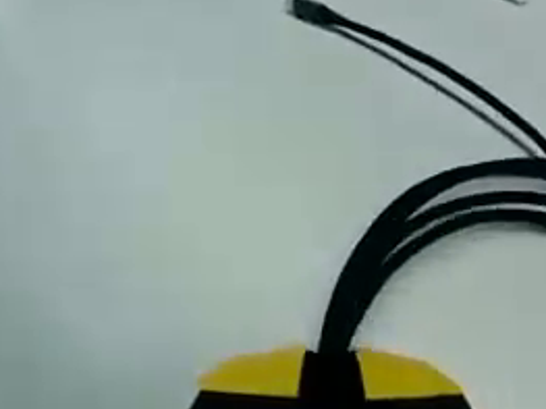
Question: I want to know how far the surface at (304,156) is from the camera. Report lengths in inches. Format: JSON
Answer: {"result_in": 6.9}

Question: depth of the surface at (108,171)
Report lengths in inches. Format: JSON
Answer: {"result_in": 7.2}

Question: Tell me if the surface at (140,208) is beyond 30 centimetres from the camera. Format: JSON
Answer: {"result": false}

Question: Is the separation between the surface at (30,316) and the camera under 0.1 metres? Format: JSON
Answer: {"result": false}

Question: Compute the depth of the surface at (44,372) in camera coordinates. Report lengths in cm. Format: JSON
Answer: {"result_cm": 13.6}

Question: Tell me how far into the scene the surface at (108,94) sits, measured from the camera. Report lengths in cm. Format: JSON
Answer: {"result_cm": 21.2}

